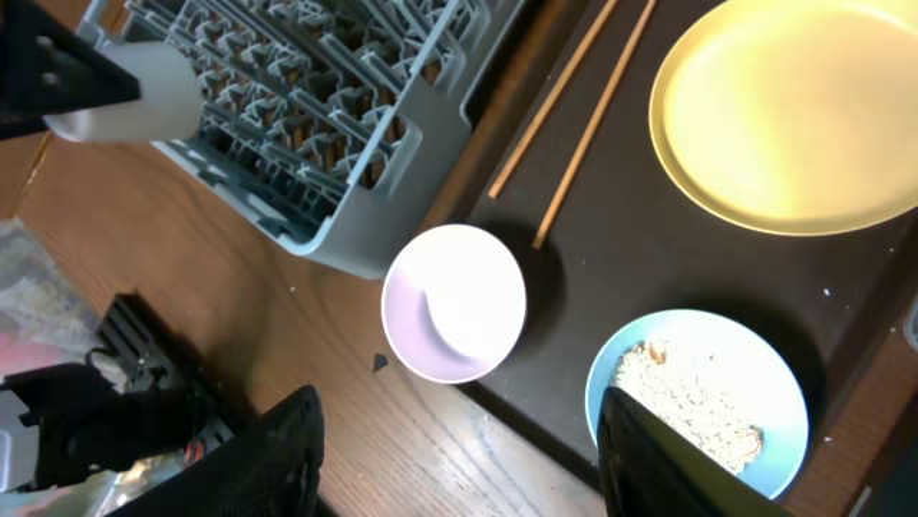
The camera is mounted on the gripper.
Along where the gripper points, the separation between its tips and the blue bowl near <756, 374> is 17 centimeters.
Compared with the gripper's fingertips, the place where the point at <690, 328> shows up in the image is higher.
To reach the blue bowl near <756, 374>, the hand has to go right.
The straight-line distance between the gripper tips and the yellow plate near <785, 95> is 35 centimeters.
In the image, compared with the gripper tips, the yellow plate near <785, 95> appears higher.
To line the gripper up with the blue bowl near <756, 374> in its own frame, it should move 19 centimeters right and 12 centimeters down.
